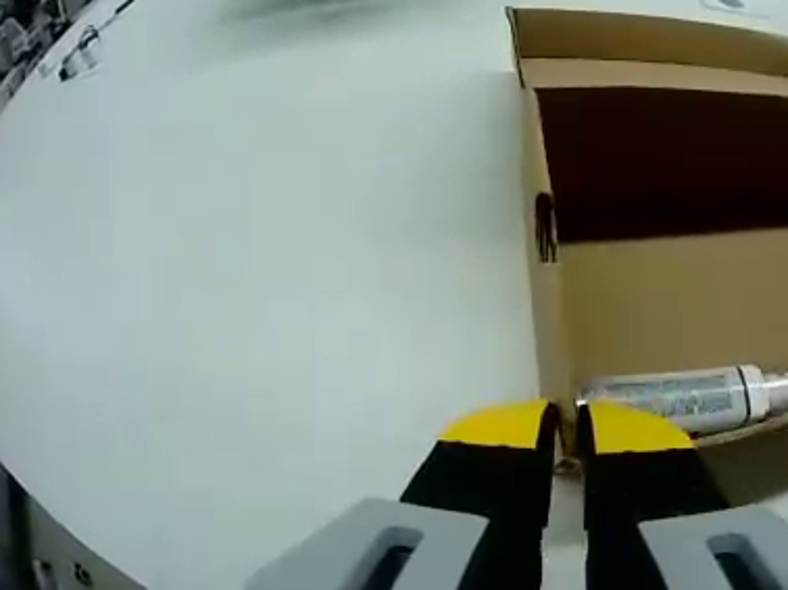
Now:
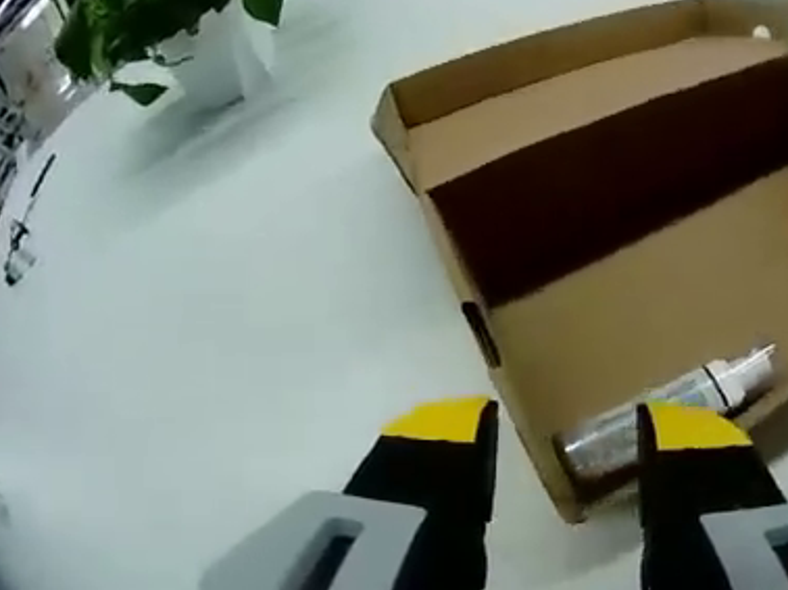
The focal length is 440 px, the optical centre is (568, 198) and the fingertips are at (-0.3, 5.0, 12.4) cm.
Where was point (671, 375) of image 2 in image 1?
[706, 364]
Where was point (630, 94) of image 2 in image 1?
[743, 87]
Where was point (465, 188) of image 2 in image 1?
[570, 106]
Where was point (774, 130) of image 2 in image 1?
out of view
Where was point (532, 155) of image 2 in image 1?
[641, 100]
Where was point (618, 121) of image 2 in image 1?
[730, 102]
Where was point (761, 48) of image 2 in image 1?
out of view
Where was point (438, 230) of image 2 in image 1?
[533, 128]
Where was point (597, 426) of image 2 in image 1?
[611, 387]
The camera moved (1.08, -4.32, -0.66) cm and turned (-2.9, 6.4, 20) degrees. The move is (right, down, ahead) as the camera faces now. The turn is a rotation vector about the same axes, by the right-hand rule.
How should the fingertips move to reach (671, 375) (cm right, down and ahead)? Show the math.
Same point in image 1: (706, 364)
Lens distortion: significant, but it mostly cancels in the depth
Without the rotation = (706, 364) rotated by (2.9, -6.4, -20) degrees = (695, 289)
Disparity in y = 289 - 375 = -86 px
Pixels from centre = 289 - 198 = 91 px
Depth = (focal length · move down - pixels from centre · move ahead) / disparity = (440 · (-4.32) - 91 · (-0.66)) / (-86) = (-1900.8 - (-60.06)) / (-86) = -1840.74 / (-86) = 21.4 cm
Right of the camera ≈ 5.4 cm
Down from the camera ≈ 9.3 cm
Offset = (right, down, depth) - fingertips = (5.4, 9.3, 21.4) - (-0.3, 5.0, 12.4) = (5.7, 4.3, 9.0) cm
Between the fingers? no
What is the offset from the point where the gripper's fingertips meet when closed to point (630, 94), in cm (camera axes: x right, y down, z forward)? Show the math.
Same point in image 1: (743, 87)
Lens distortion: too large to triangulate
Depth ≈ 24.1 cm
Right of the camera = (x - centre x) · depth / focal length = (630 - 568) · 24.1 / 440 = 3.4 cm
Down from the camera = (y - centre y) · depth / focal length = (94 - 198) · 24.1 / 440 = -5.7 cm
Offset = (right, down, depth) - fingertips = (3.4, -5.7, 24.1) - (-0.3, 5.0, 12.4) = (3.7, -10.7, 11.7) cm
Between the fingers? no
